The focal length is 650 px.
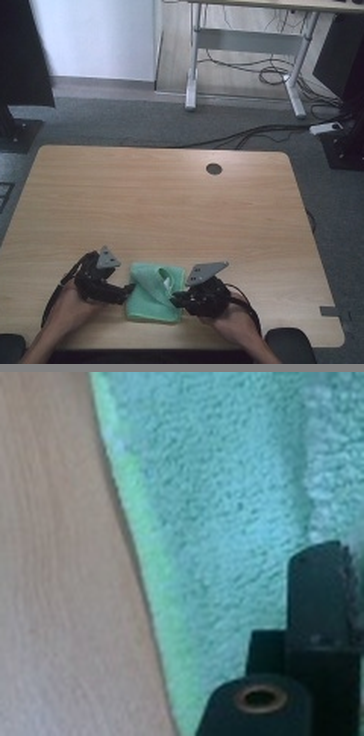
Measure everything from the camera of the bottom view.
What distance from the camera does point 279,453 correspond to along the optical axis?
0.498 feet

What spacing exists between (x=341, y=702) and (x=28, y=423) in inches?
5.72

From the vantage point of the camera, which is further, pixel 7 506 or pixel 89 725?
pixel 7 506

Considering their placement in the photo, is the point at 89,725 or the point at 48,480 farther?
the point at 48,480

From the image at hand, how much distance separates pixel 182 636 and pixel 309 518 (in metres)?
0.037

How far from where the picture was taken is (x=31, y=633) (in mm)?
160

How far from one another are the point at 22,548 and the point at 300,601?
0.344 ft

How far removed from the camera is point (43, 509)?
177 mm

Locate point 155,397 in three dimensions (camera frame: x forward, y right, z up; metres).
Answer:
(0.160, -0.006, 0.038)

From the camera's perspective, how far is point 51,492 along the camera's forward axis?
0.588ft

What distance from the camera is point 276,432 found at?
15.3 cm

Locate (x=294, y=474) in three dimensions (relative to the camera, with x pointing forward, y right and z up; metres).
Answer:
(0.148, 0.026, 0.019)

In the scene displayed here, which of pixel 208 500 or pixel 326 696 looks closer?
pixel 326 696

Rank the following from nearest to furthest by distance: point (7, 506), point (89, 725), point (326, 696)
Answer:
point (326, 696) → point (89, 725) → point (7, 506)

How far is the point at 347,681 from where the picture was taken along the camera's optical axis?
0.073 meters

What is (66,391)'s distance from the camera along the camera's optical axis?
0.196 metres

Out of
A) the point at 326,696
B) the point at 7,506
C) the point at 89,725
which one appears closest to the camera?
the point at 326,696

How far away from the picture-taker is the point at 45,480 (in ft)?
0.596

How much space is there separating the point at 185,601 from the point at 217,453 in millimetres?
38

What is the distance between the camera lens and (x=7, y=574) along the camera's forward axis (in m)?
0.170

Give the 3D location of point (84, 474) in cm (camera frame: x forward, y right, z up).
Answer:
(17.9, -2.5, 2.1)

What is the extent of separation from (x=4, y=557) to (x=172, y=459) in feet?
0.166

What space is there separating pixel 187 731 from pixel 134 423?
0.246ft
